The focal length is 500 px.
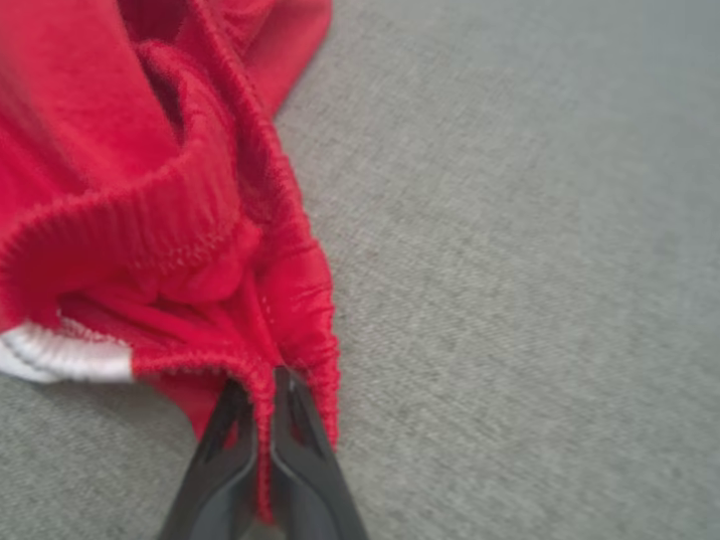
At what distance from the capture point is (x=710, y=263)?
13.7 centimetres

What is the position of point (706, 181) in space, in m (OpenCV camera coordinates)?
(0.091, -0.023, 0.154)

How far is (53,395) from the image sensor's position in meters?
0.096

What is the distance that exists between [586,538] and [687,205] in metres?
0.093

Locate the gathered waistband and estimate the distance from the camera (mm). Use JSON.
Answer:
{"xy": [135, 230], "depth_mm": 90}

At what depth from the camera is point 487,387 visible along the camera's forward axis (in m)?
0.110

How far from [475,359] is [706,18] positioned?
0.181 metres

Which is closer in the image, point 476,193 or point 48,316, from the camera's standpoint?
point 48,316

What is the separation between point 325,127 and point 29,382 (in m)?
0.102

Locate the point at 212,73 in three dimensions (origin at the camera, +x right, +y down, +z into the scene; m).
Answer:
(-0.037, -0.049, 0.125)

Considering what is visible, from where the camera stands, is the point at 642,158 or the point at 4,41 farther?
the point at 642,158

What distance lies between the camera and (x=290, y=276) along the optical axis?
0.114m

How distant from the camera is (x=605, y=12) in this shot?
20.5 cm

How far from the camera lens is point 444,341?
0.375ft

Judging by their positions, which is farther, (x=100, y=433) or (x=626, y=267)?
(x=626, y=267)

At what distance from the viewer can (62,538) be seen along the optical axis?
0.082 meters

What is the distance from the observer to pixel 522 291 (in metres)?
0.124
